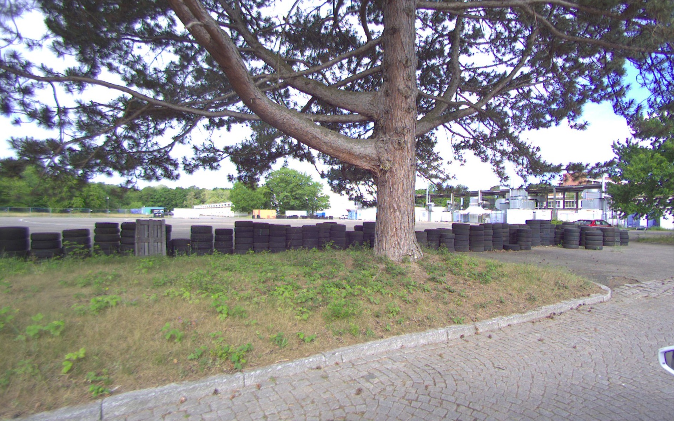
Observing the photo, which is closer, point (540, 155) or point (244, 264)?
point (244, 264)

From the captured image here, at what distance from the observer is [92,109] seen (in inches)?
301

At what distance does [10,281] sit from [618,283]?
1150 centimetres

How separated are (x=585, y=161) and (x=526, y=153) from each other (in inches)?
73.9

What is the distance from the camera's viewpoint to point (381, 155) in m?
7.59

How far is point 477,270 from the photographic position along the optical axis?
7.09 m

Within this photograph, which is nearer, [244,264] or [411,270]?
[411,270]

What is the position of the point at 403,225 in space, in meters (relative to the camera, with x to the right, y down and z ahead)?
(1.41, 0.25, 7.64)

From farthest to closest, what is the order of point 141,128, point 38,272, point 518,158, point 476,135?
point 476,135
point 518,158
point 141,128
point 38,272

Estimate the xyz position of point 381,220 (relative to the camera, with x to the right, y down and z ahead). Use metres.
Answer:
(0.93, 0.17, 7.74)

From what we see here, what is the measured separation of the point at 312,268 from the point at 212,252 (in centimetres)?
390

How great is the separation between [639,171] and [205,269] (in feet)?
89.7

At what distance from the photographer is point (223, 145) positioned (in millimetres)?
10470

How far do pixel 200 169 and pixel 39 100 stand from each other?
374 centimetres

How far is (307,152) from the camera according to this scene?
11290 mm

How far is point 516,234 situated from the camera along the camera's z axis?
15.7 metres

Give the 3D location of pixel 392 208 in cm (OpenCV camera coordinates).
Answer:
(117, -9, 759)

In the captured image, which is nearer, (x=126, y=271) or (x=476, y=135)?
(x=126, y=271)

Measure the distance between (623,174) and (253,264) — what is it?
23.9 metres

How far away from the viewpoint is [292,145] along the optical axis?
11444 millimetres

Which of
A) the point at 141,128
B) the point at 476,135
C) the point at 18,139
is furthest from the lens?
the point at 476,135

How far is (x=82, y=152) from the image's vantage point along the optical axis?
25.6 feet

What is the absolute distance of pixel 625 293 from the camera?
696cm
